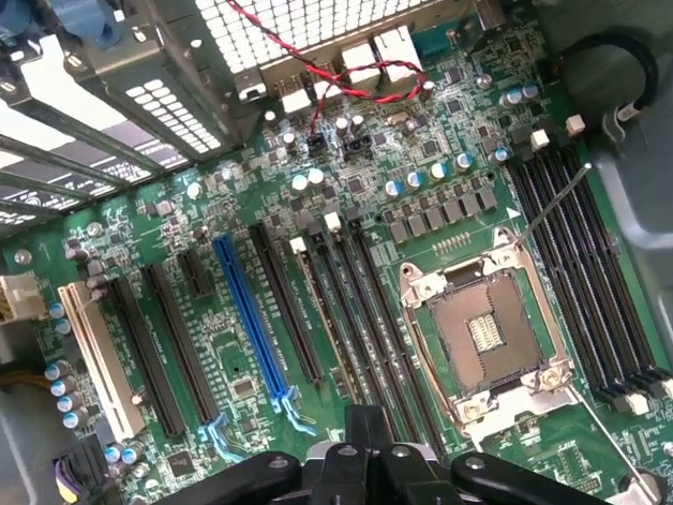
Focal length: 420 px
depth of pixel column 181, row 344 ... 8.8 inches
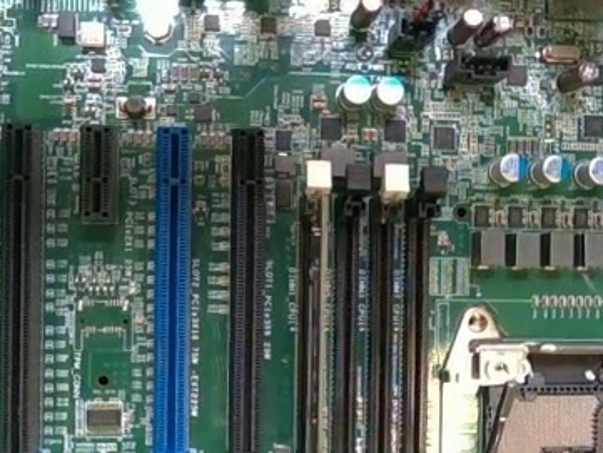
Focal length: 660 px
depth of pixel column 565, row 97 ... 8.0 inches
